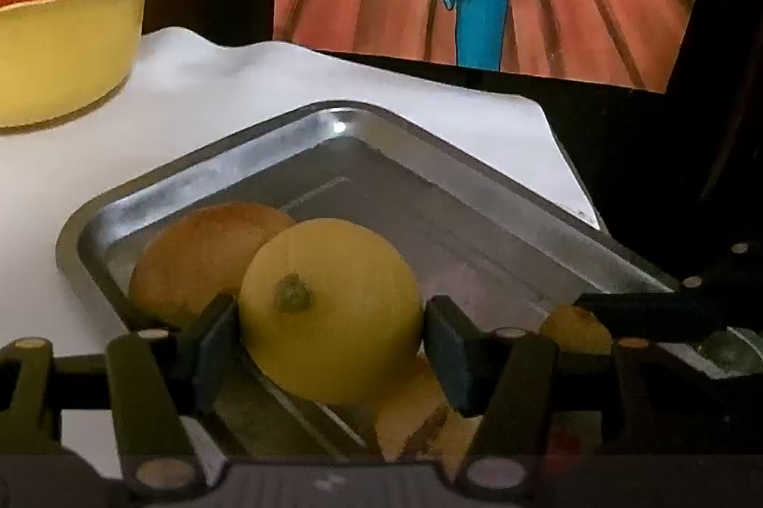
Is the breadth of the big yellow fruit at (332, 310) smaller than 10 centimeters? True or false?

true

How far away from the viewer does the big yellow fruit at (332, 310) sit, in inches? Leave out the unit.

5.6

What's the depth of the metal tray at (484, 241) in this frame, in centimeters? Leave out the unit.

26.5

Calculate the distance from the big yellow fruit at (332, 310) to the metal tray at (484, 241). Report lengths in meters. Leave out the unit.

0.143

